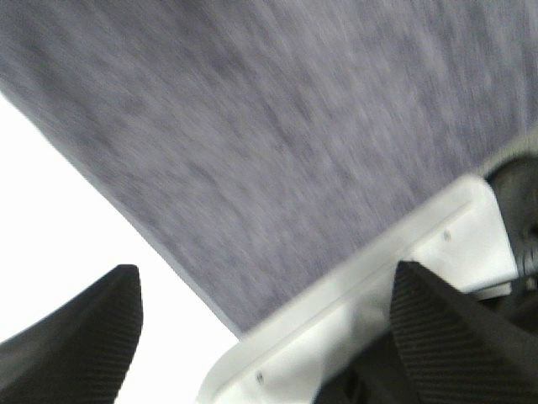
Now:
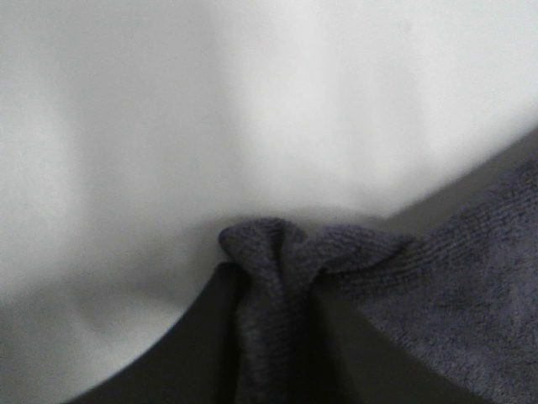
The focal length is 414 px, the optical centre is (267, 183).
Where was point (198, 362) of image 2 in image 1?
on the gripper
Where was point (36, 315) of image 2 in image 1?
out of view
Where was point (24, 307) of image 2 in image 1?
out of view
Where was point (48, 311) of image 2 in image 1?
out of view
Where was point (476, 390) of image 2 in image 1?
on the gripper
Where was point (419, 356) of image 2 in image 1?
on the gripper
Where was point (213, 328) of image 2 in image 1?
on the gripper
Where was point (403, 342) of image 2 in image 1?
on the gripper
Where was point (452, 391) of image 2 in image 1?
on the gripper
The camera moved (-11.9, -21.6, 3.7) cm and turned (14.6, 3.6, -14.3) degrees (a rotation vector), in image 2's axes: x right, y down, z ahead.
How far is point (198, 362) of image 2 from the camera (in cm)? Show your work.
Same point in image 1: it moves with the camera, so can't triangulate
Depth ≈ 7.8 cm
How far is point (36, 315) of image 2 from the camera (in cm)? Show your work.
Same point in image 1: out of view, so can't triangulate
Depth ≈ 11.1 cm
